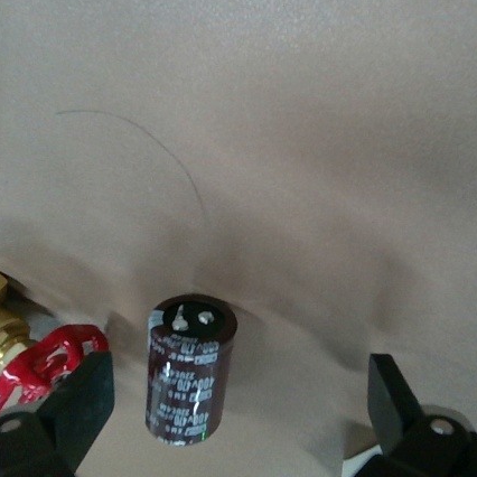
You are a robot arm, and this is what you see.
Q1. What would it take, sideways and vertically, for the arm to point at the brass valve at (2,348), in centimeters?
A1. left by 9.2 centimetres / up by 1.0 centimetres

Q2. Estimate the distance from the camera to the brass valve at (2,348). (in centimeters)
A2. roughly 16.6 centimetres

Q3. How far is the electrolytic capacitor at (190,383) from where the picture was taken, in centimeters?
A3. roughly 14.2 centimetres

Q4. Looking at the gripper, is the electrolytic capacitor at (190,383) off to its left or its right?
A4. left

